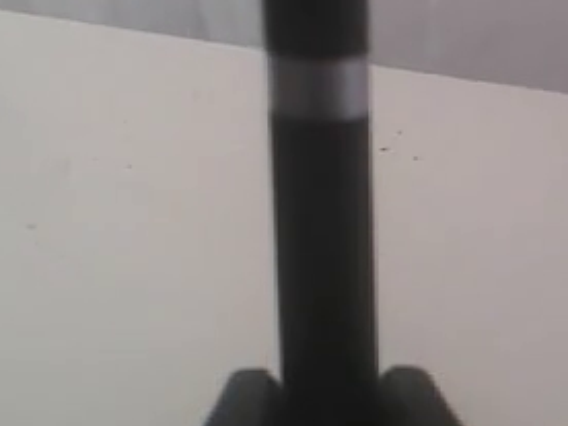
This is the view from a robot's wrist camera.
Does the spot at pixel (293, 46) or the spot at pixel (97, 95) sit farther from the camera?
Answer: The spot at pixel (97, 95)
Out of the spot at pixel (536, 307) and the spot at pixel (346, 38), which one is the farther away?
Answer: The spot at pixel (536, 307)
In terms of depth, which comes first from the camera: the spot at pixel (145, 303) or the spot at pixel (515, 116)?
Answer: The spot at pixel (145, 303)
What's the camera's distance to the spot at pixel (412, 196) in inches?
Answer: 19.2 inches
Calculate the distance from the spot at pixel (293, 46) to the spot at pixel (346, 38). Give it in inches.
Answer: 0.2 inches
